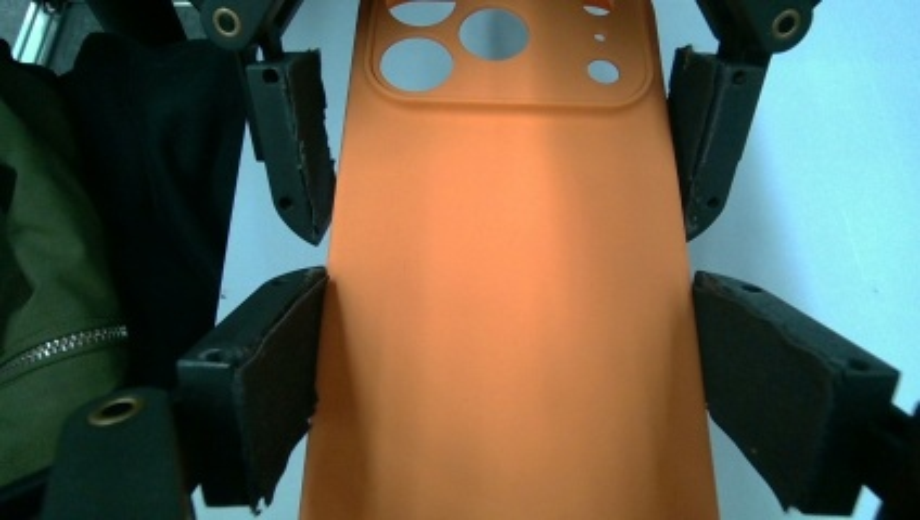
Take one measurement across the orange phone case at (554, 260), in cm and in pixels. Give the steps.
True span ~ 6.5 cm
Opposite edges: (330, 260), (686, 260)
Apparent span = 686 - 330 = 356 px
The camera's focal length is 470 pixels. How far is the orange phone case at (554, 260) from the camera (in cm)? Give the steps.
Distance from the camera = focal length * true span / apparent span = 470 * 6.5 / 356 = 8.6 cm
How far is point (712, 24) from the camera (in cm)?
9.2
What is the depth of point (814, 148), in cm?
20.6
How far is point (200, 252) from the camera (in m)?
0.23
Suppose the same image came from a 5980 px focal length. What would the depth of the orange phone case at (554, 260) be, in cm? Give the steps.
Distance from the camera = focal length * true span / apparent span = 5980 * 6.5 / 356 = 109.2 cm
